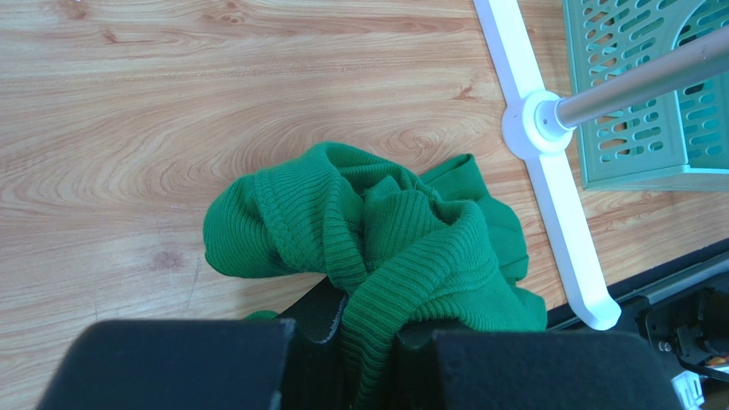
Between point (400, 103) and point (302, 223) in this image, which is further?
point (400, 103)

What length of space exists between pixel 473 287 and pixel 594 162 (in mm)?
331

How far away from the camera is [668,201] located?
41.1cm

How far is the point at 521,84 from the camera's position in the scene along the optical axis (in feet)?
1.049

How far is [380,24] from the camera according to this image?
29.7cm

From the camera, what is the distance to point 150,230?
0.727 feet

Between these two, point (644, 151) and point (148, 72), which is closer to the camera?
point (148, 72)

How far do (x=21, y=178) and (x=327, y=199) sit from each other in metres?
0.205

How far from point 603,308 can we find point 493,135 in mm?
180

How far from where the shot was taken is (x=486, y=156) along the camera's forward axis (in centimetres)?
32.2

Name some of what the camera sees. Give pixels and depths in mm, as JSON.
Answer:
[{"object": "green crate", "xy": [659, 145], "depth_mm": 299}]

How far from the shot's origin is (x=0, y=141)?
0.657 ft

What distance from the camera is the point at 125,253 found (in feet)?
0.708

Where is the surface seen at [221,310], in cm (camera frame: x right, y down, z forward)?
(-9.3, 6.4, 23.2)

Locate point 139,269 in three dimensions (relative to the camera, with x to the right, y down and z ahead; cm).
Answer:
(-13.7, 3.6, 21.8)

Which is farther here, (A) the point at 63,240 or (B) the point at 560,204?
(B) the point at 560,204

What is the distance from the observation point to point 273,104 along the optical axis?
258mm

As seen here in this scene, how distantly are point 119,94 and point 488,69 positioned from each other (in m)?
0.288
